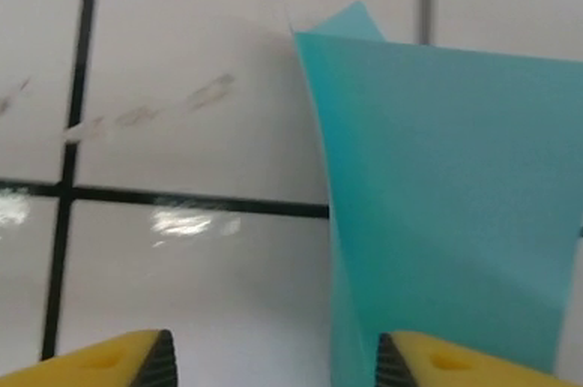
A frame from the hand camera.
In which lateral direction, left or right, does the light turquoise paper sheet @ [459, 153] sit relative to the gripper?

right

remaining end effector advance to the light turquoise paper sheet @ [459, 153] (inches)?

3.4

